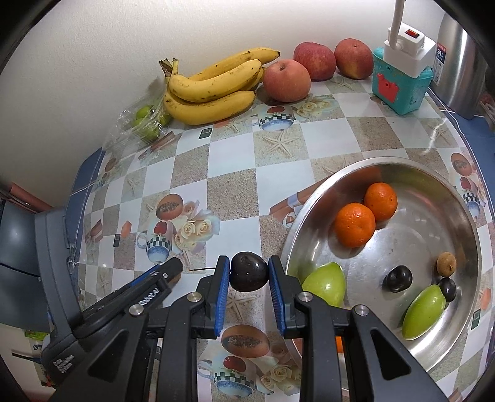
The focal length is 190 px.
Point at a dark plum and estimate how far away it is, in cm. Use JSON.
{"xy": [249, 271], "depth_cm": 11.3}
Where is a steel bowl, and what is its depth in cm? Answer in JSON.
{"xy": [312, 213], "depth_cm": 15.9}
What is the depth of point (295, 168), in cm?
20.7
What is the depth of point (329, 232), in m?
0.17
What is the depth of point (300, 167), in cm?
20.7
